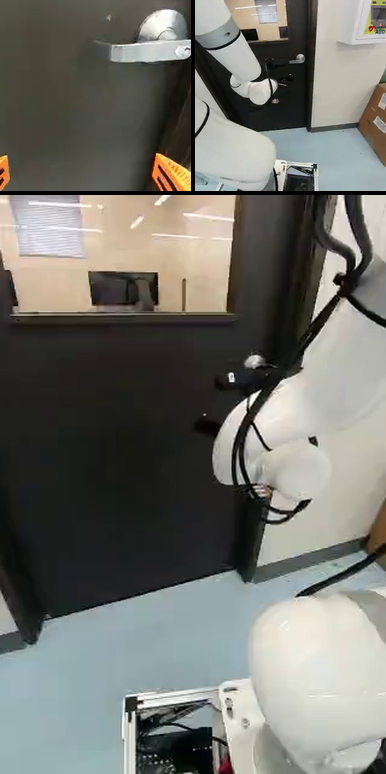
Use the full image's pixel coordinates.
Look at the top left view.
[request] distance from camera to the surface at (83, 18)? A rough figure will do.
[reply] around 12 inches
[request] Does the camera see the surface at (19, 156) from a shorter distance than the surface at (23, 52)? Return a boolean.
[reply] false
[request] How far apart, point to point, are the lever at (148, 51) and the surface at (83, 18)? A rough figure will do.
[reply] around 4 inches
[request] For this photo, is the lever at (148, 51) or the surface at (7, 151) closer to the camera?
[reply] the lever at (148, 51)
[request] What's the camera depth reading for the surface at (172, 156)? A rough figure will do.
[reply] around 17 inches
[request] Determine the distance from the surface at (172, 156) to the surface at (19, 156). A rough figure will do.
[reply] around 13 inches
